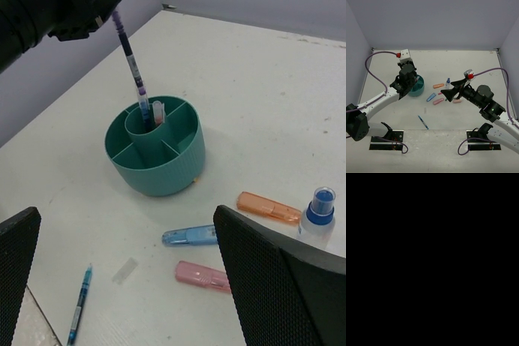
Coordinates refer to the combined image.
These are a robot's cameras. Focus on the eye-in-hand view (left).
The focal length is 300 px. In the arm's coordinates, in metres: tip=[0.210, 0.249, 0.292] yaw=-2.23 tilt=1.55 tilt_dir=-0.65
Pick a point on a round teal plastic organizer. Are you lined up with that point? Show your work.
Round teal plastic organizer: pixel (158, 147)
Going straight down, the gripper lands at: (210, 320)
Gap right in the image ≈ -0.027 m
Gap up in the image ≈ 0.217 m
Image right, in the arm's axes = (cos(yaw), sin(yaw)) = (cos(-2.23), sin(-2.23)) = (-0.612, -0.790)
Image up, in the arm's axes = (-sin(yaw), cos(yaw)) = (0.790, -0.612)
Move = gap right * image right + gap up * image up = -0.027 * (-0.612, -0.790) + 0.217 * (0.790, -0.612) = (0.188, -0.111) m
Target = tip + move = (0.210, 0.249) + (0.188, -0.111) = (0.398, 0.138) m
Distance to move = sqrt(0.188^2 + (-0.111)^2) = 0.218 m
Lined up (within 0.02 m)? 0.218 >= 0.02, so no
